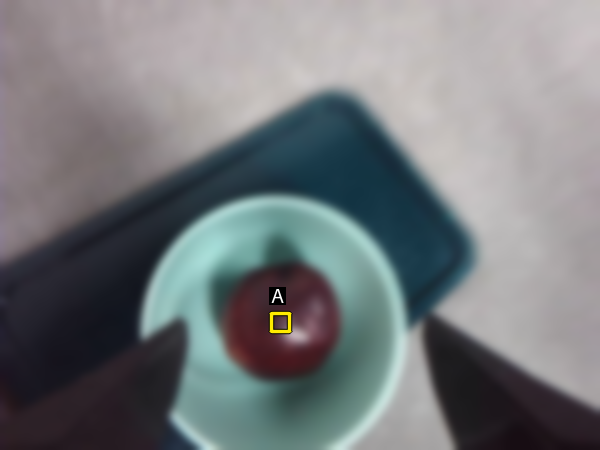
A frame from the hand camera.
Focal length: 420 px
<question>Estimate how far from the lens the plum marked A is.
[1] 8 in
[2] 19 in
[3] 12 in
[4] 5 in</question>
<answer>1</answer>
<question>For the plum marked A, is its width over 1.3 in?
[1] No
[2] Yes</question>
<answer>2</answer>
